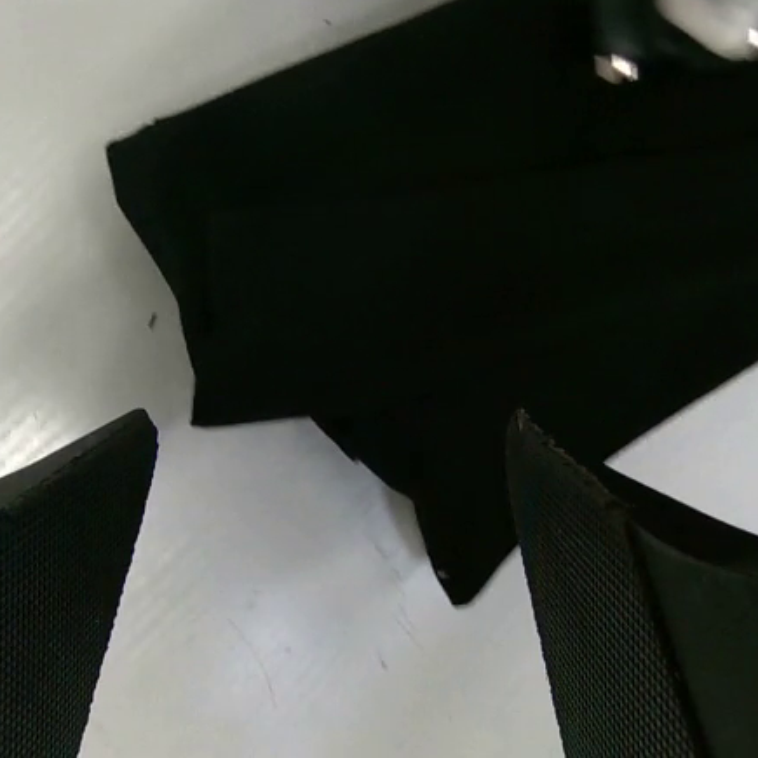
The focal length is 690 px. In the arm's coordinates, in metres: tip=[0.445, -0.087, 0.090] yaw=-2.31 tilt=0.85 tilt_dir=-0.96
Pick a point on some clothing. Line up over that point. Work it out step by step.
Clothing: pixel (494, 237)
Where the gripper would land: (283, 387)
Error right in the picture ≈ 0.072 m
Error up in the picture ≈ 0.049 m
Picture right, in the arm's axes = (cos(yaw), sin(yaw)) = (cos(-2.31), sin(-2.31)) = (-0.674, -0.739)
Picture up, in the arm's axes = (-sin(yaw), cos(yaw)) = (0.739, -0.674)
Move = error right × picture right + error up × picture up = 0.072 × (-0.674, -0.739) + 0.049 × (0.739, -0.674) = (-0.012, -0.086) m
Goal = tip + move = (0.445, -0.087) + (-0.012, -0.086) = (0.433, -0.173) m
Distance to move = √((-0.012)² + (-0.086)²) = 0.087 m
Already lined up (within 0.02 m)? 0.087 ≥ 0.02, so no
